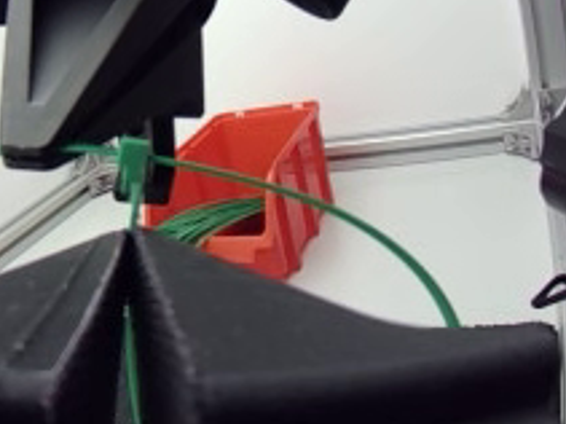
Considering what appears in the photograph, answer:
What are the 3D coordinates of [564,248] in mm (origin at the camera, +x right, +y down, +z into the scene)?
(253, 43, 505)

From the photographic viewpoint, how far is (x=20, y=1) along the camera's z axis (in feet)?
0.40

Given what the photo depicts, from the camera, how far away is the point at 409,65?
2.582 ft

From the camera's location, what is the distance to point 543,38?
67.7cm

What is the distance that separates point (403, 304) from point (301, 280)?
12.0 centimetres

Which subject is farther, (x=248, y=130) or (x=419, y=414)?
(x=248, y=130)

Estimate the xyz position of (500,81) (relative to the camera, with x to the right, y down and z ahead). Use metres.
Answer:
(0.294, -0.155, 0.762)

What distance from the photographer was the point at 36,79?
4.42 inches

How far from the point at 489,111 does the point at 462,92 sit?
0.05 metres

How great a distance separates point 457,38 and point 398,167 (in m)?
0.18

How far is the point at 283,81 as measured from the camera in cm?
85.1

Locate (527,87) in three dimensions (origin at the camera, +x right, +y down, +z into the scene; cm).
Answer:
(32.3, -14.2, 73.9)

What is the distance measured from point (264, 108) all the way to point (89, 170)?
360 mm

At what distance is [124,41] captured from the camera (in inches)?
4.71

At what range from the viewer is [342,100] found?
2.755 feet

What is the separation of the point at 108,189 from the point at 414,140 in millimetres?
492

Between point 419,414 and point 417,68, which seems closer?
point 419,414

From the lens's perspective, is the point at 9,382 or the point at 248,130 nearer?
the point at 9,382

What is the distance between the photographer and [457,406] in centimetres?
4.7

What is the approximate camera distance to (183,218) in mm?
631

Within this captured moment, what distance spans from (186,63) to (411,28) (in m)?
0.65
